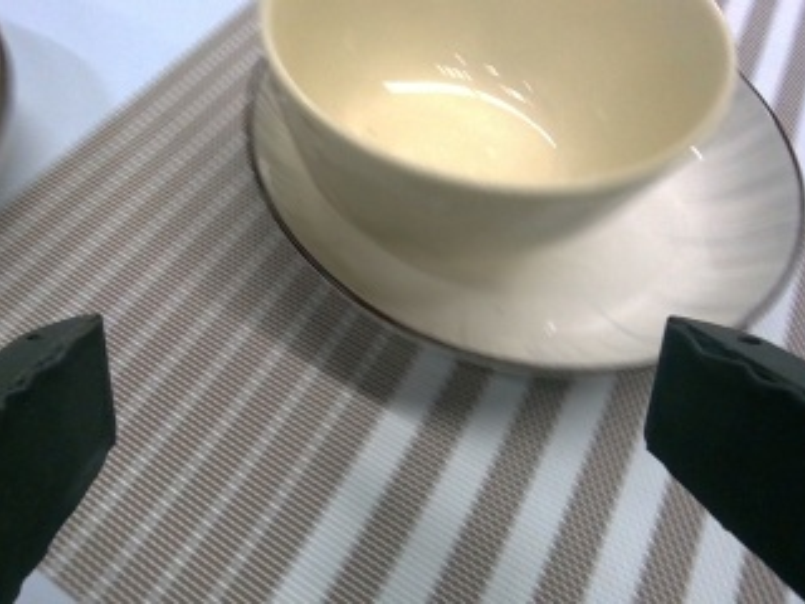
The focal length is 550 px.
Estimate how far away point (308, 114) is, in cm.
12.2
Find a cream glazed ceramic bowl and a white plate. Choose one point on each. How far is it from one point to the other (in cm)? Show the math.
Cream glazed ceramic bowl: at (486, 114), depth: about 20.4 cm
White plate: at (690, 257), depth: about 18.1 cm
Difference in the image plane: about 8.3 cm
Depth difference = 20.4 - 18.1 = 2.3 cm
Total distance = sqrt(difference in the image plane^2 + depth difference^2) = sqrt(8.3^2 + 2.3^2) = 8.6 cm
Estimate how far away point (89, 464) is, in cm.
7.7
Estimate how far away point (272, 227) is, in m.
0.195
